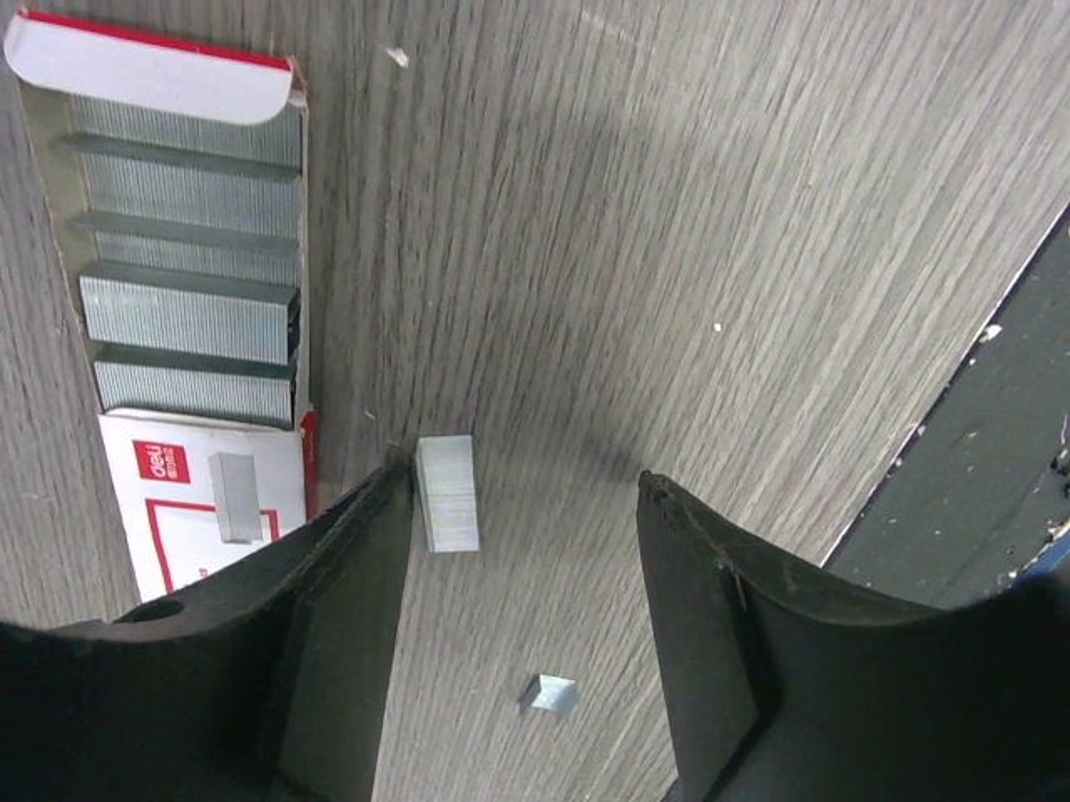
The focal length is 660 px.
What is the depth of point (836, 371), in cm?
14.3
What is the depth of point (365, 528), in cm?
10.9
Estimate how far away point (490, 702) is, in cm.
20.3
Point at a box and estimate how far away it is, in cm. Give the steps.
Position in the image: (169, 141)
Endpoints: (73, 307), (307, 249)
Size in the image = √((307 − 73)² + (307 − 249)²) = 241 px
Actual size ≈ 4.2 cm
Depth = focal length × actual size ÷ size in the image = 660 × 4.2 ÷ 241 = 11.5 cm
